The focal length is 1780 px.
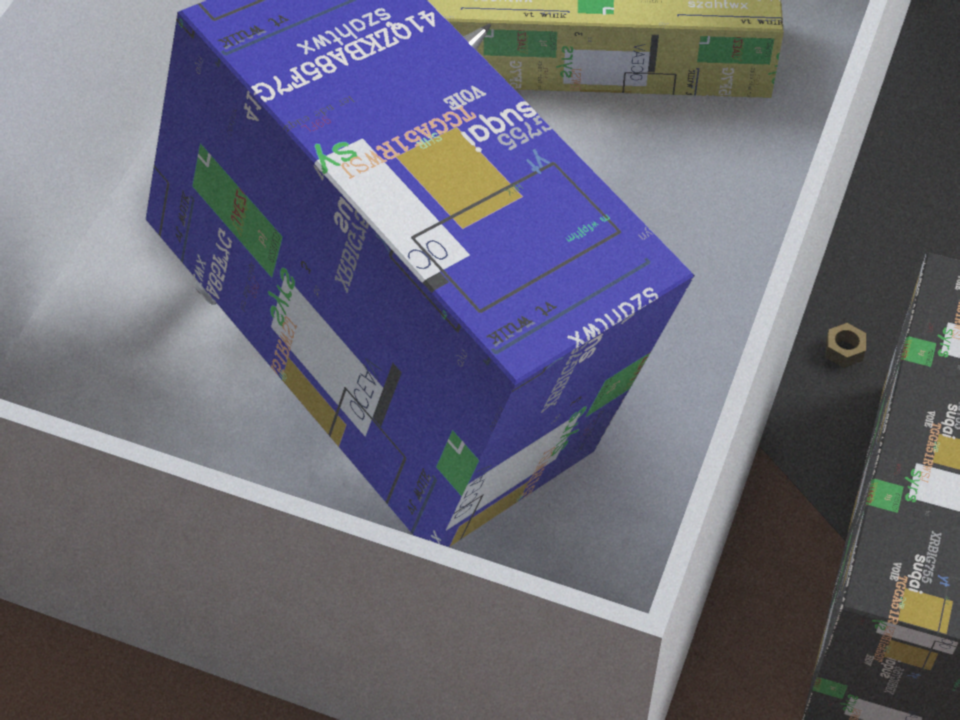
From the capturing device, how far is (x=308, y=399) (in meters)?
0.527

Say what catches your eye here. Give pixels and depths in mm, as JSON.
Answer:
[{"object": "box", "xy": [405, 247], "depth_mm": 456}]

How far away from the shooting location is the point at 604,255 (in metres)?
0.471

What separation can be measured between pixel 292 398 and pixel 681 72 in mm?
201

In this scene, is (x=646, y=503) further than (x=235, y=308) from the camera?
Yes

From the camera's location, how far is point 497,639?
460mm

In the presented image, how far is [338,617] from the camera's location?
0.485 meters

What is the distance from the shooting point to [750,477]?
594mm

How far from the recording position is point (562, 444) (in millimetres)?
516

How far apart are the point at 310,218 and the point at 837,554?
0.703ft

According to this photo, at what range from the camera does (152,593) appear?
520 millimetres

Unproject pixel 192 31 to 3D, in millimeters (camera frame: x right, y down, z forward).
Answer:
(-78, -89, 482)

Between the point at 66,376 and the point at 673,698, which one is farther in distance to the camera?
the point at 66,376

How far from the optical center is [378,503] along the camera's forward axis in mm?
585

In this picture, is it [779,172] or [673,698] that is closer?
[673,698]

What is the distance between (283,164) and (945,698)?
23.8cm

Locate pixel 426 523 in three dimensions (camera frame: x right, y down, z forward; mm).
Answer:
(-15, 47, 506)

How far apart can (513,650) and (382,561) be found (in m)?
0.043
